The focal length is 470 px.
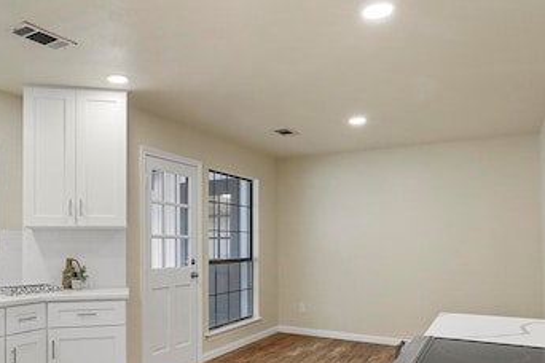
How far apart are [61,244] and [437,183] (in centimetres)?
418

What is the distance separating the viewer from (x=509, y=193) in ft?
17.7

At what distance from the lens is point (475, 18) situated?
2.66 metres

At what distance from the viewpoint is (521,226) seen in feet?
17.4

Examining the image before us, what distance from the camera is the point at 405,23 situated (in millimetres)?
2667

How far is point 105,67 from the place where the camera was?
307cm

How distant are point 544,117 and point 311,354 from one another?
321 centimetres

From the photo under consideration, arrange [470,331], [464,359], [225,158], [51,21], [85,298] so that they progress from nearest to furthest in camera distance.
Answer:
[464,359] < [470,331] < [51,21] < [85,298] < [225,158]

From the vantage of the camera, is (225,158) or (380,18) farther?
(225,158)

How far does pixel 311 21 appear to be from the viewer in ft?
8.48

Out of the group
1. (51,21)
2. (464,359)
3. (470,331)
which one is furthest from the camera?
(51,21)

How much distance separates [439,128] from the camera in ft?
16.6

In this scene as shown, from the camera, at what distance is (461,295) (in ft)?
17.8

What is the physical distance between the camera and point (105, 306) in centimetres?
312

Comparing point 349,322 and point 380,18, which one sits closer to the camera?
point 380,18

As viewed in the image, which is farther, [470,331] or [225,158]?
[225,158]

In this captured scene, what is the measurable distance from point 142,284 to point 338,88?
89.4 inches

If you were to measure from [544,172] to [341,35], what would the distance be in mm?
3008

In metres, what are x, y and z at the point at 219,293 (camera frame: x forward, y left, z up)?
(5.32, 0.64, -1.32)

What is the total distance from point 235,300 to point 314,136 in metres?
2.18

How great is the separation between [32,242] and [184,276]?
157cm

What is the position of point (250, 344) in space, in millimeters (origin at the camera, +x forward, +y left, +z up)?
(5507, 272, -1998)

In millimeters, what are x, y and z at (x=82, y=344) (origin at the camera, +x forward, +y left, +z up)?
(3019, 1334, -1142)
